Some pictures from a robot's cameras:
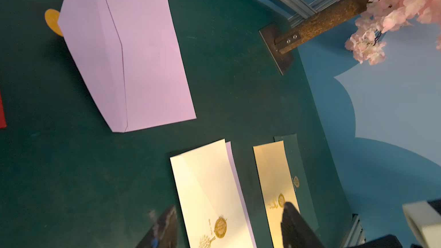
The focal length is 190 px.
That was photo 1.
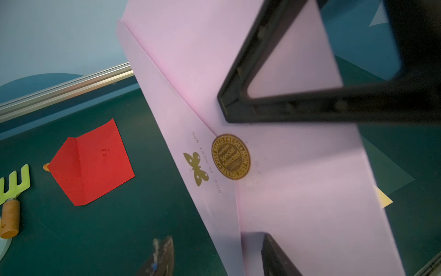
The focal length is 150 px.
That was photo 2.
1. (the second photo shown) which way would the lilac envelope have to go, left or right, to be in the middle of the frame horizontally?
Left.
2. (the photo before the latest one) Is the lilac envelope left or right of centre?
Left.
